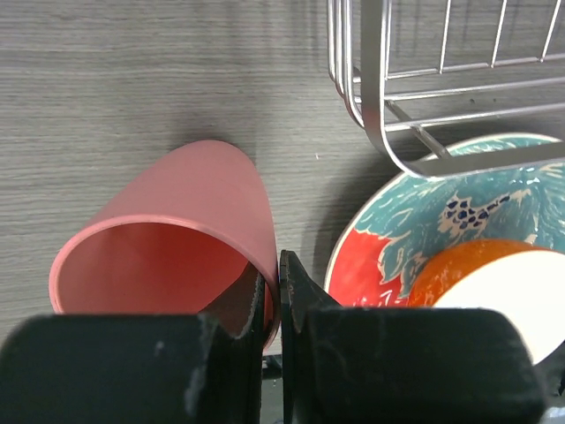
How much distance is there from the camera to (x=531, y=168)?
22.5 centimetres

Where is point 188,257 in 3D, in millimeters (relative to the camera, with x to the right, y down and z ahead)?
(-49, 22, 178)

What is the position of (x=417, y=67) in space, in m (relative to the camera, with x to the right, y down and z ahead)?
(0.078, -0.085, 0.201)

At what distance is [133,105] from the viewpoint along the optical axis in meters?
0.186

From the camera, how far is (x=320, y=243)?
248mm

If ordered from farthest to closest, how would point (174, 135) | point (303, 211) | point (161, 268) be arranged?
point (303, 211) → point (174, 135) → point (161, 268)

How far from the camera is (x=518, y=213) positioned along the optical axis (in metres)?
0.250

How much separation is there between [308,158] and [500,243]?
12.9 cm

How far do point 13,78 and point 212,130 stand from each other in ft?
0.329

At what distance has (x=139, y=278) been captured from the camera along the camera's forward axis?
0.506 feet

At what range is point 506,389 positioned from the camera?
0.099 ft

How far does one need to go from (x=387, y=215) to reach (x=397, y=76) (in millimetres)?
85

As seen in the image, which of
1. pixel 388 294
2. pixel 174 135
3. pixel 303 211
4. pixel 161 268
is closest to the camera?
pixel 161 268

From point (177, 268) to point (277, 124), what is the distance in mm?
99

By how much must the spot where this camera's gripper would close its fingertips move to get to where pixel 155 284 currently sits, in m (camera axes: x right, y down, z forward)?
(-0.055, 0.014, 0.010)

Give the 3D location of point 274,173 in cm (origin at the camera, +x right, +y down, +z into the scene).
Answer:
(-0.5, -2.5, 21.8)

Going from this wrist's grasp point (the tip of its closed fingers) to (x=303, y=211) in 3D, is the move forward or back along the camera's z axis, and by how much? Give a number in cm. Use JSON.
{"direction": "forward", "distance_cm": 8.4}

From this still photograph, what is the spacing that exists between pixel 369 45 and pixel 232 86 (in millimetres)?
116

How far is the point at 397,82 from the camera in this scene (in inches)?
8.01

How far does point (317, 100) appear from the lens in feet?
0.658

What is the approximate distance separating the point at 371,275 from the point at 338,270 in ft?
0.115

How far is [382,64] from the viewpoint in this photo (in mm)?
87

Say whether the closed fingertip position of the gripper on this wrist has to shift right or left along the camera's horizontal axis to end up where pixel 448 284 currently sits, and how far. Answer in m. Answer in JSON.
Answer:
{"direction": "right", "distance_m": 0.100}

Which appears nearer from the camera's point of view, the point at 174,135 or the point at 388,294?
the point at 174,135

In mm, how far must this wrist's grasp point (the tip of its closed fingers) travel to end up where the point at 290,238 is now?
93

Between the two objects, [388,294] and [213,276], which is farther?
[388,294]
